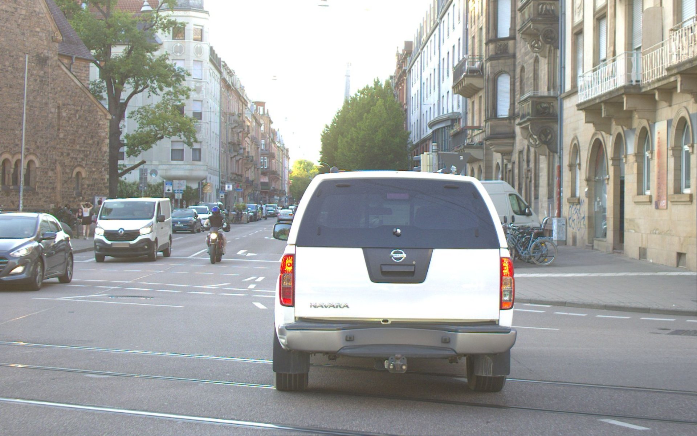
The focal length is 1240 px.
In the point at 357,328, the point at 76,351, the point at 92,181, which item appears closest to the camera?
the point at 357,328

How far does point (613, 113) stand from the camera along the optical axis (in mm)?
37223

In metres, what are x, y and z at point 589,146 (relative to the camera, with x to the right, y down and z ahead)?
(8.20, -2.23, 41.92)

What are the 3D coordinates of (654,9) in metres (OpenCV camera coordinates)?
(8.37, -5.48, 33.74)

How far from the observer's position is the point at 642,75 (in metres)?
31.7

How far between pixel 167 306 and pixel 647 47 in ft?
66.0

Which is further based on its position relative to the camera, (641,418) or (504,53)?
(504,53)

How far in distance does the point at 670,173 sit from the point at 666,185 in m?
0.54

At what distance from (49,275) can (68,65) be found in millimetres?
48424

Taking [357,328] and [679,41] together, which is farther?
[679,41]

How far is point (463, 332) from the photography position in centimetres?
884

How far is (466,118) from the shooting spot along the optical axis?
79.9m

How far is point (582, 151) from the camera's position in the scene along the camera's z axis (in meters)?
43.1

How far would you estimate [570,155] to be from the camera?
148ft

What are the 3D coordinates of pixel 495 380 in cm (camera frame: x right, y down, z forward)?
(113, 125, 937)

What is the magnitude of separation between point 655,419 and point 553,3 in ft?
124

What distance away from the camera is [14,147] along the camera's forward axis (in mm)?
65303

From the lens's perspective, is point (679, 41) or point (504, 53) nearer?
point (679, 41)

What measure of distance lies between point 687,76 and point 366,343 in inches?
795

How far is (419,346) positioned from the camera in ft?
28.7

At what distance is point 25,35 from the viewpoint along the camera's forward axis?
2602 inches

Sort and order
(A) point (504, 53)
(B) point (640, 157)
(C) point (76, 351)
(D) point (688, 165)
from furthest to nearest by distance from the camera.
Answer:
(A) point (504, 53) > (B) point (640, 157) > (D) point (688, 165) > (C) point (76, 351)

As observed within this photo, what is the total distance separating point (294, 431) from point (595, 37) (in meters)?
34.7
